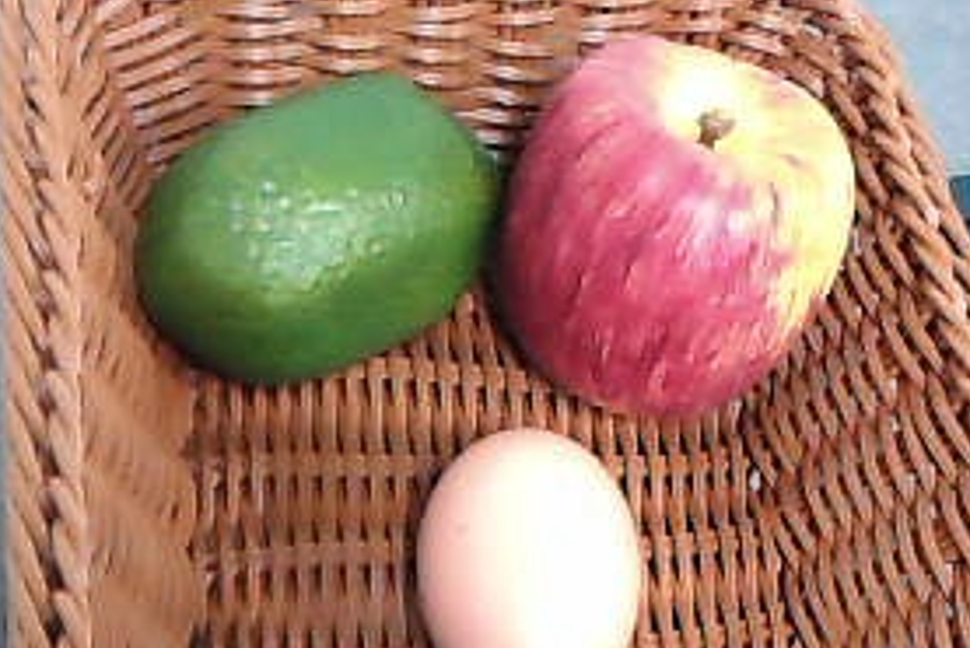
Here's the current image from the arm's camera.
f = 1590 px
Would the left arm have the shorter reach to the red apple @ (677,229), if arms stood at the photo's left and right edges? no
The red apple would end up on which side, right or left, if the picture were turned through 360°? right
